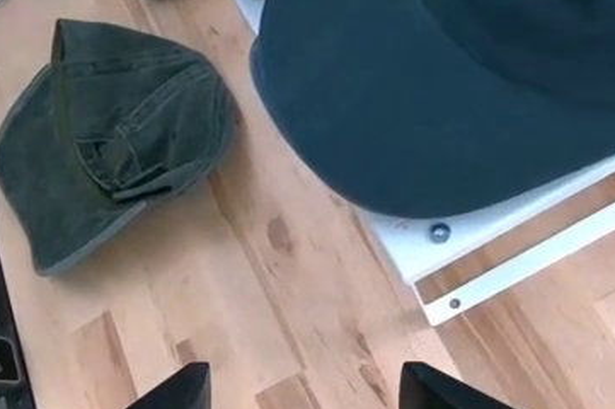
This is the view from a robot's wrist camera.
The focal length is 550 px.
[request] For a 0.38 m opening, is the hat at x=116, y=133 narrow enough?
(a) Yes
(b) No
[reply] a
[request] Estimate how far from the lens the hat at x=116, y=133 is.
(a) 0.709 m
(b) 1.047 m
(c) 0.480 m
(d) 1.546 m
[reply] c
